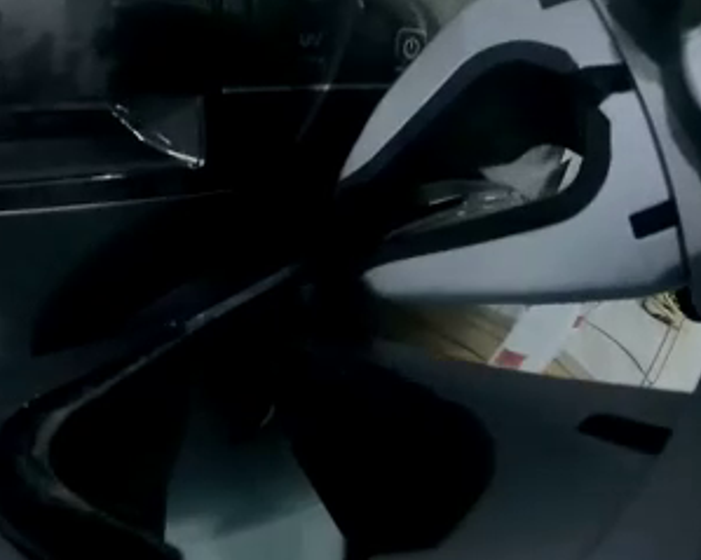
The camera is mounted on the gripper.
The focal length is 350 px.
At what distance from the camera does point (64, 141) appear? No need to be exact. ~92 millimeters.
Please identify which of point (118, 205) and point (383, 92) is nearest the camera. Point (118, 205).
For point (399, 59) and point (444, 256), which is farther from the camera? Point (399, 59).
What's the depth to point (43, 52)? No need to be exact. ~66 millimeters.
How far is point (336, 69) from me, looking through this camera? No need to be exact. ~127 millimeters.
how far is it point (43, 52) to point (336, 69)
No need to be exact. ~112 millimeters.
